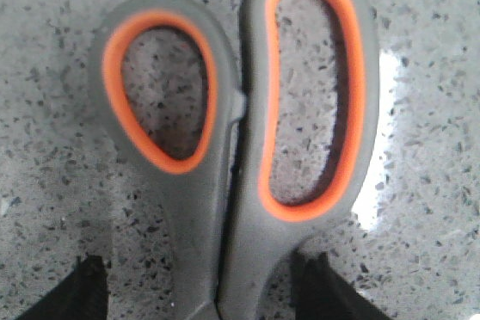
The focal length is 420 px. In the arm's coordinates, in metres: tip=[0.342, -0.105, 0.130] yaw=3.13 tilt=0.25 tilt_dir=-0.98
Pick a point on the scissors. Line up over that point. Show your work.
Scissors: pixel (230, 245)
Spot straight below the gripper: (206, 280)
Error right in the picture ~ 0.007 m
Error up in the picture ~ 0.011 m
Picture right, in the arm's axes = (cos(yaw), sin(yaw)) = (cos(3.13), sin(3.13)) = (-1.000, 0.012)
Picture up, in the arm's axes = (-sin(yaw), cos(yaw)) = (-0.012, -1.000)
Move = error right * picture right + error up * picture up = 0.007 * (-1.000, 0.012) + 0.011 * (-0.012, -1.000) = (-0.007, -0.011) m
New position = tip + move = (0.342, -0.105) + (-0.007, -0.011) = (0.335, -0.116) m
Distance to move = sqrt((-0.007)**2 + (-0.011)**2) = 0.013 m
Lined up to begin with (within 0.02 m)? 0.013 < 0.02, so yes
